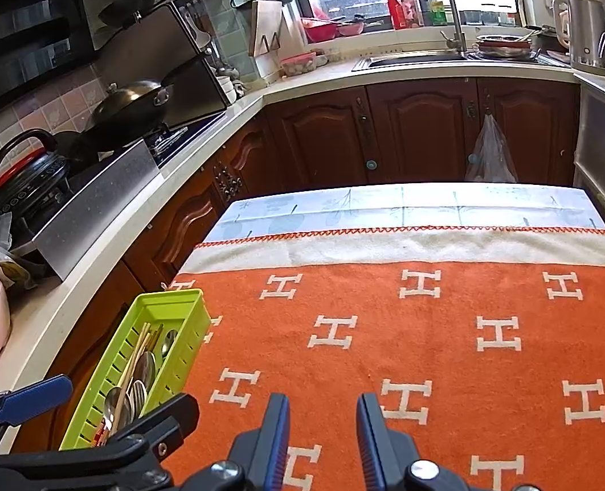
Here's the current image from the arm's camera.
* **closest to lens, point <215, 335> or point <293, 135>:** Point <215, 335>.
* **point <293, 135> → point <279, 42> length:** 20.7 inches.
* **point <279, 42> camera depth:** 53.3 inches.
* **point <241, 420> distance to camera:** 11.9 inches.
